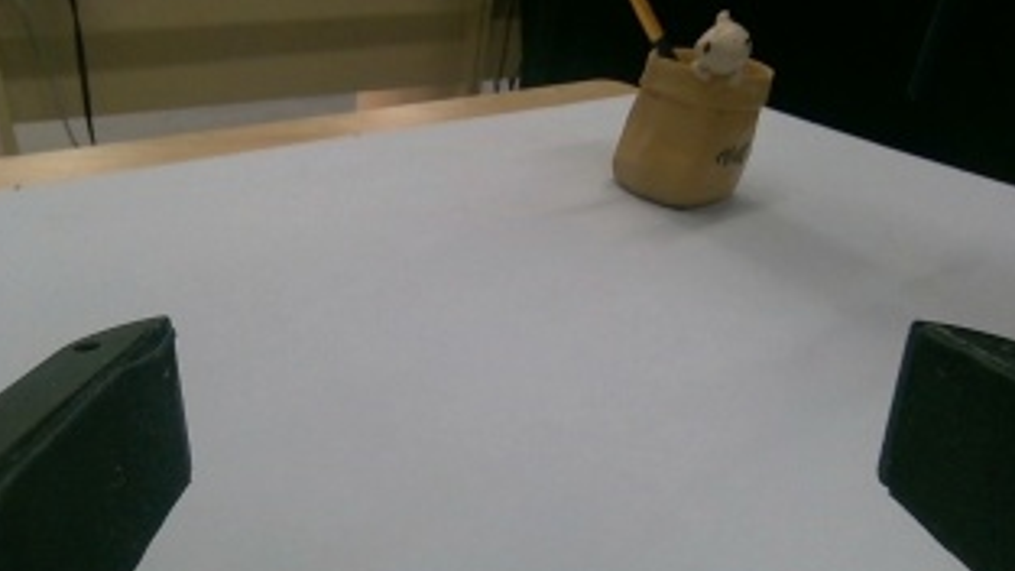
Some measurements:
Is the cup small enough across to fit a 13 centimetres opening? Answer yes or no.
Yes.
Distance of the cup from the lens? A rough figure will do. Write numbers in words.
Forty centimetres.
